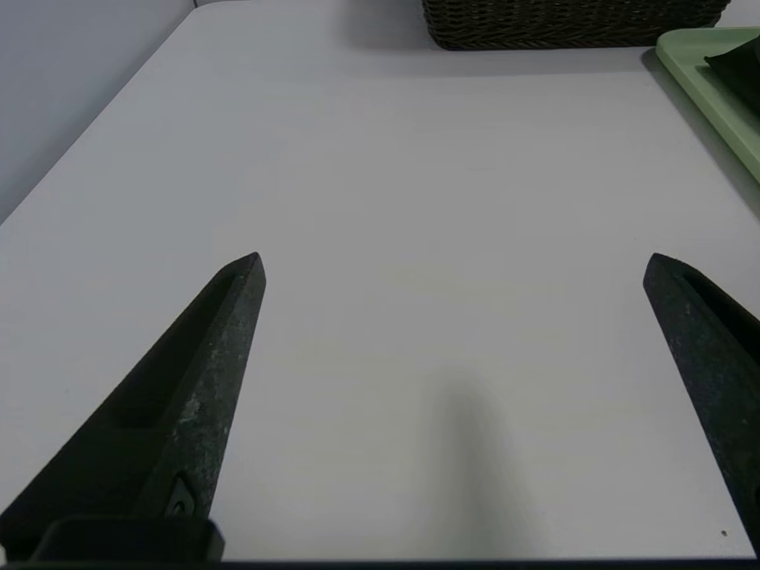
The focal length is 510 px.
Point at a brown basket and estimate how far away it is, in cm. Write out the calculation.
Pixel: (473, 24)
Edges: (428, 24), (712, 24)
Size in the image = 712 − 428 = 284 px
Actual size ≈ 22.7 cm
Distance = focal length × actual size ÷ size in the image = 510 × 22.7 ÷ 284 = 40.8 cm
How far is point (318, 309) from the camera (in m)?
0.238
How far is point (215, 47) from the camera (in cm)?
45.9
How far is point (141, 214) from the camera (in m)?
0.293
